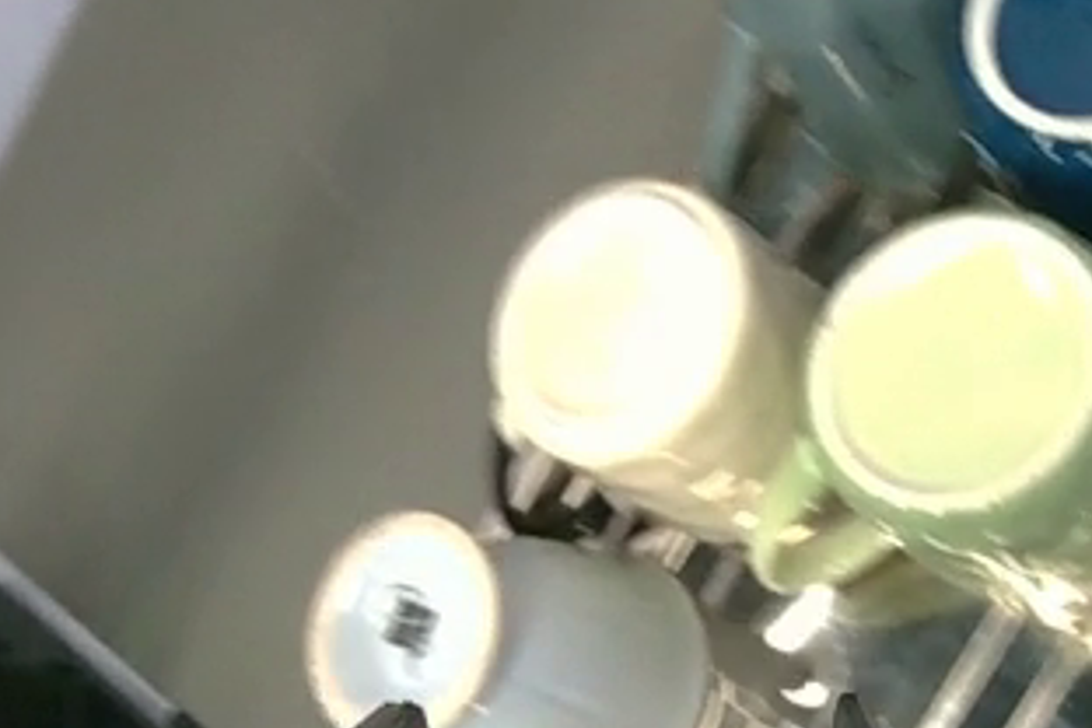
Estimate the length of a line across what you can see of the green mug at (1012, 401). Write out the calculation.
True size ≈ 9.5 cm
Opposite edges: (976, 592), (1047, 221)
Size in the image = √((1047 - 976)² + (592 - 221)²) = 378 px
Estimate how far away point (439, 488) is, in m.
0.51
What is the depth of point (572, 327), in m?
0.38
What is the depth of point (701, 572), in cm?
44.4
